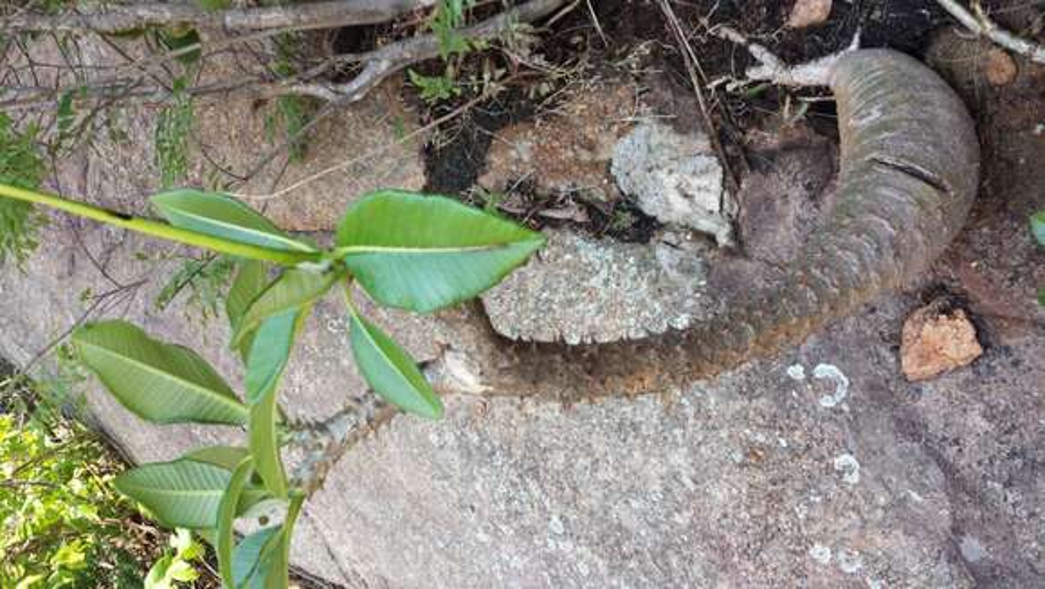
Straight-line distance, the gray rock located at x=602, y=290 to the green leaf located at x=427, y=249: 38.1 cm.
The overall length of the green leaf located at x=427, y=249 works out to 9.2 cm.
Out of the green leaf located at x=427, y=249 and the gray rock located at x=602, y=290, the one further from the camera is the gray rock.
Measured across, the green leaf located at x=427, y=249 comes to 5.2 cm.
